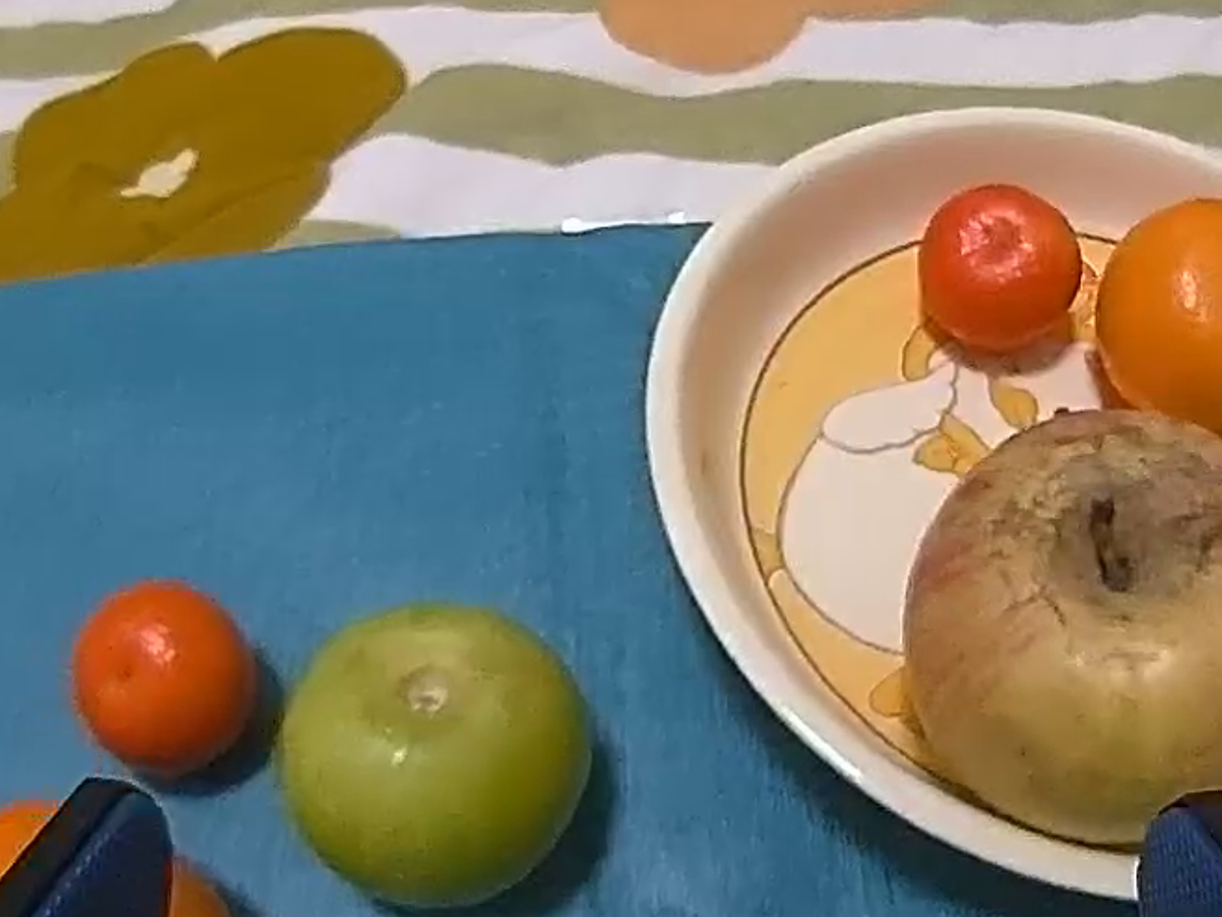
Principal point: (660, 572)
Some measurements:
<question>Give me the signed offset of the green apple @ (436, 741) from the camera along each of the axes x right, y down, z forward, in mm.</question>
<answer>(-34, 42, 168)</answer>
